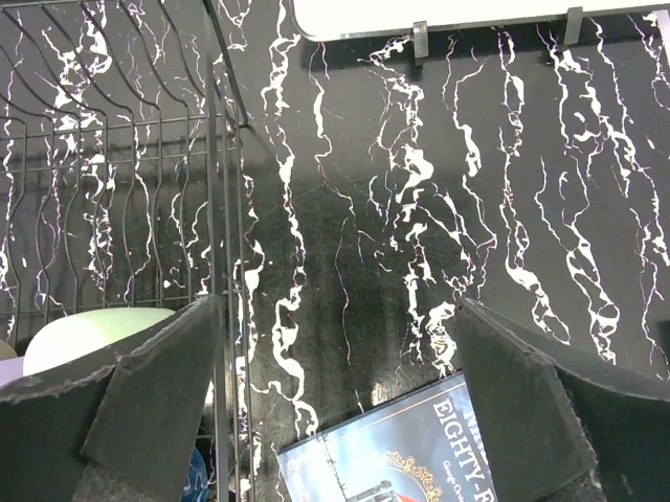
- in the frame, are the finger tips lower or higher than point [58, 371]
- In the frame, the finger tips appear higher than point [58, 371].
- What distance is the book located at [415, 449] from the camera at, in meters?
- The depth is 0.327 meters.
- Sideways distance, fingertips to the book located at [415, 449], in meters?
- Roughly 0.063 meters right.
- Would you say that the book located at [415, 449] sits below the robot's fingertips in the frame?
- Yes.
